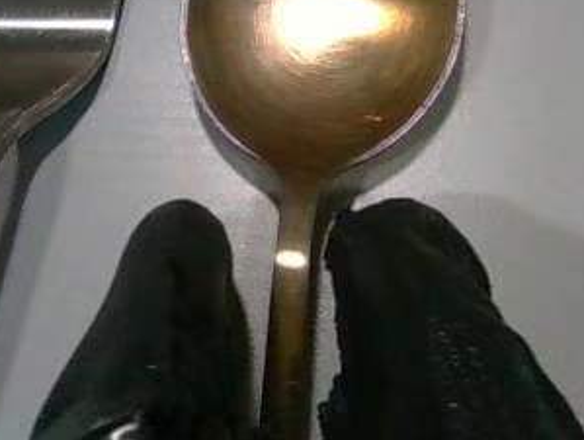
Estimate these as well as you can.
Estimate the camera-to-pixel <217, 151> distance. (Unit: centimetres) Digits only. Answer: 11.7
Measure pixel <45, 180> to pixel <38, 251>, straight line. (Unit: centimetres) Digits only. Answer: 1.1
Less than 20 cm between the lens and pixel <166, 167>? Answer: Yes
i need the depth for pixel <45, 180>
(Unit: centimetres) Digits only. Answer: 11.5
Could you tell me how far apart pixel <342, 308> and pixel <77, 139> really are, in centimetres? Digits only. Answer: 5.3
